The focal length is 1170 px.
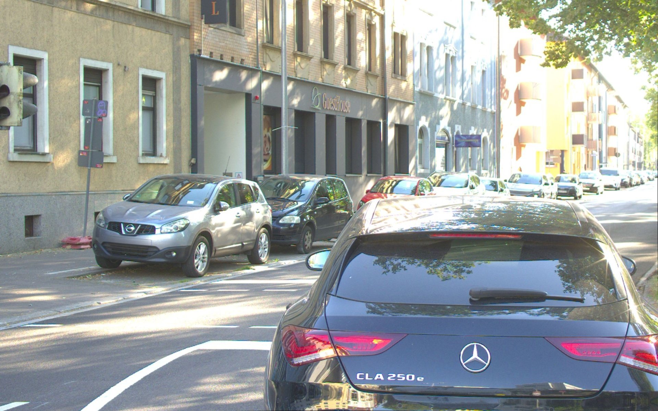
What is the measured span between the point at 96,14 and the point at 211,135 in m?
5.56

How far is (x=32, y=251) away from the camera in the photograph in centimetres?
2193

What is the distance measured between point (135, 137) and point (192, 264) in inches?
313

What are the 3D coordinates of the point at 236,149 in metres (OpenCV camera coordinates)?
(-2.50, -1.43, 32.31)

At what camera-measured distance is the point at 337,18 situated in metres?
39.2

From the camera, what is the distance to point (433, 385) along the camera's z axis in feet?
14.1

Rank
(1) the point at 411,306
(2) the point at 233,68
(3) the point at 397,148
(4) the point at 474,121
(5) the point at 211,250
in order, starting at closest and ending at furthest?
(1) the point at 411,306, (5) the point at 211,250, (2) the point at 233,68, (3) the point at 397,148, (4) the point at 474,121

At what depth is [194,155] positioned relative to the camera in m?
28.6

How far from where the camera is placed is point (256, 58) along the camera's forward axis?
31786mm

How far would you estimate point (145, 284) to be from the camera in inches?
686

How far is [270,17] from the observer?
3310 centimetres

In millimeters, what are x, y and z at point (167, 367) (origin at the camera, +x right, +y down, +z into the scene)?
(-1335, 1379, 9806)

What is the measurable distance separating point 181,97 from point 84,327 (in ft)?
51.0

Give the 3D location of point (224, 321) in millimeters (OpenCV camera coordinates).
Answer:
(-1134, 1329, 13092)

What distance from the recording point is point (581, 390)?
4222 mm

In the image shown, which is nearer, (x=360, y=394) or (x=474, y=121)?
(x=360, y=394)

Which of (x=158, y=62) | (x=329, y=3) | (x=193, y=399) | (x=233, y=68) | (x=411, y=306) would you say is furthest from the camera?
(x=329, y=3)

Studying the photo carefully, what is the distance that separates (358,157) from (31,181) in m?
21.1

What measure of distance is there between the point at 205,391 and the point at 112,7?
17.7 metres

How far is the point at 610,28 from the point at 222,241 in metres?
30.9

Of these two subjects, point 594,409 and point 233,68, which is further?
point 233,68

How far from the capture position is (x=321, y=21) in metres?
37.2

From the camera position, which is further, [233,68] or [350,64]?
[350,64]
